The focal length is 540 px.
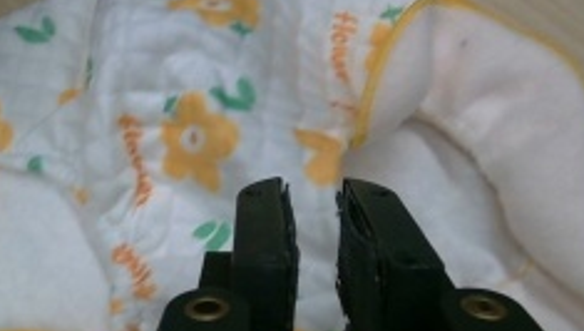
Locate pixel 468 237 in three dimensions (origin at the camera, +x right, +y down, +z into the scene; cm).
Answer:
(5.7, 2.4, 17.8)

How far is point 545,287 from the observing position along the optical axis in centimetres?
17.3

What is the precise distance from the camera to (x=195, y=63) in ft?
0.58

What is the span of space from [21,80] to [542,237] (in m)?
0.19

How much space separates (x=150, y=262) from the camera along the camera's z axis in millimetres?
156

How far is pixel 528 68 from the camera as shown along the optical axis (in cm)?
19.0

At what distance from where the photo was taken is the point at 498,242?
18.0 cm

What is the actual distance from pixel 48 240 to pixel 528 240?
0.510 feet

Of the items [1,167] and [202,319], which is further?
[1,167]

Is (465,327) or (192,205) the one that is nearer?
(465,327)

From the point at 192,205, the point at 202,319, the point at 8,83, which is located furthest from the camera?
the point at 8,83

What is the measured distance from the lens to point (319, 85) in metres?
0.19

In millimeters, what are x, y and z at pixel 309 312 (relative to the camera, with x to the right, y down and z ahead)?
(4, 39, 144)

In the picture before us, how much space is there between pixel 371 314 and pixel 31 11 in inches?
7.23

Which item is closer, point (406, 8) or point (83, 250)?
point (83, 250)

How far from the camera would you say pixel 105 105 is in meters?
0.17

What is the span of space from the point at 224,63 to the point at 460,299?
12.8 cm

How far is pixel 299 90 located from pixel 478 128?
0.213 feet

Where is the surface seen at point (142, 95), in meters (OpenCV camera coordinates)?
(-0.048, -0.022, 0.174)

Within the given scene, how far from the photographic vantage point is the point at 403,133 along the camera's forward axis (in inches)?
7.76

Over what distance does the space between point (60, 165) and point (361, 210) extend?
5.02 inches

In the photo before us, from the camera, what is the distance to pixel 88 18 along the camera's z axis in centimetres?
19.9

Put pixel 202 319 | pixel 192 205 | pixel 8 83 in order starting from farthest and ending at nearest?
pixel 8 83, pixel 192 205, pixel 202 319
